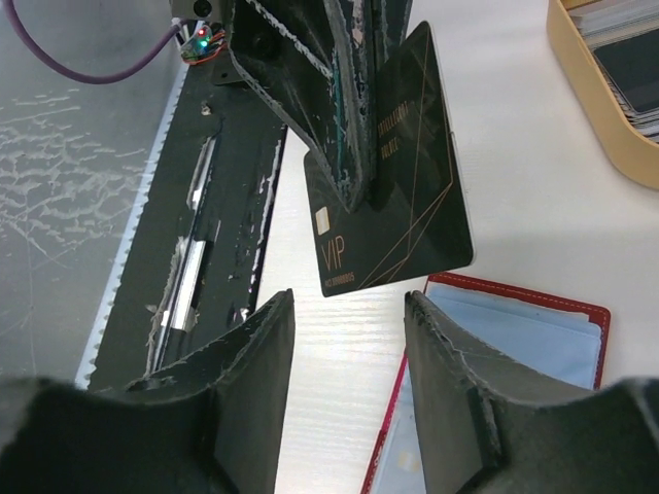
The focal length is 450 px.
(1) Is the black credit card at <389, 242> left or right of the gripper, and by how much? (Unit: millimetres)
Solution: Just about 11mm right.
